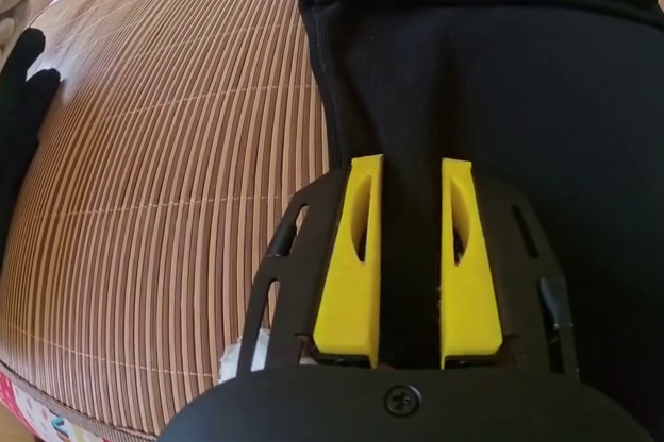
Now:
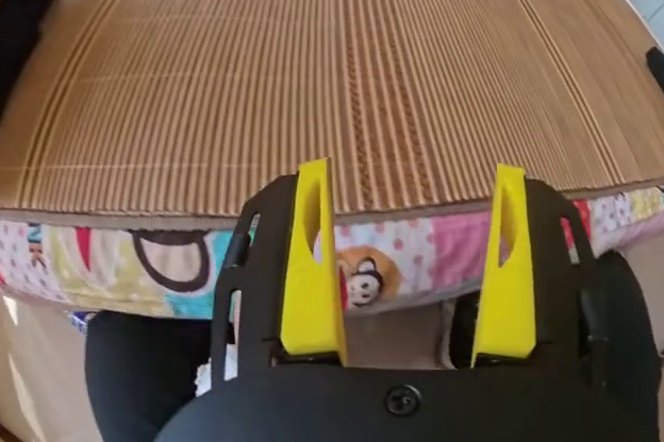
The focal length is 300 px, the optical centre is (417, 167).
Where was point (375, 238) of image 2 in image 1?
hidden
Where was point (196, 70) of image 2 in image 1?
[229, 182]
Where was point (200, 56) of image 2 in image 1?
[233, 156]
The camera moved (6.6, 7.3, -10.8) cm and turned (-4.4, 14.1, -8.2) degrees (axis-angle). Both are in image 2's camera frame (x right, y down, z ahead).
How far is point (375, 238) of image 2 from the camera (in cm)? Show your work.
Same point in image 1: hidden, so can't triangulate
Estimated depth ≈ 24.2 cm
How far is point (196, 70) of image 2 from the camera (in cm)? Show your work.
Same point in image 1: (229, 182)
Lens distortion: too large to triangulate
Estimated depth ≈ 23.5 cm
